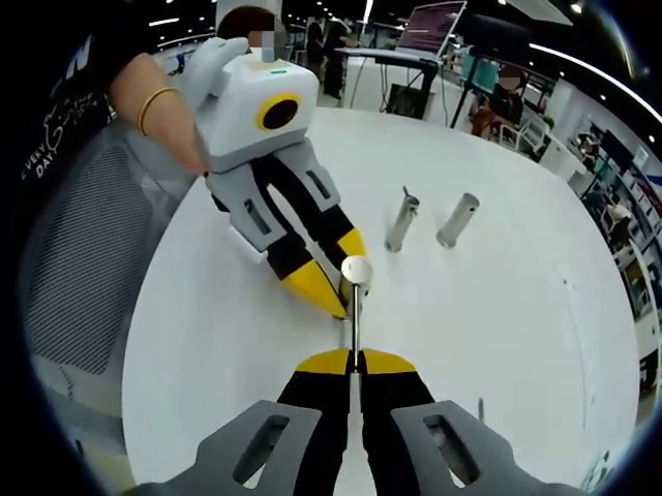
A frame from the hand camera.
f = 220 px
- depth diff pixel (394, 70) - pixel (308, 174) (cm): 119.9
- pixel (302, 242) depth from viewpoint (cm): 13.9
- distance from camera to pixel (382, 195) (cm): 26.6
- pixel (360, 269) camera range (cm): 13.1
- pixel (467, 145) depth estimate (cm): 43.0
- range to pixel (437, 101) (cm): 145.1
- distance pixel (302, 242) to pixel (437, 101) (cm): 203.0
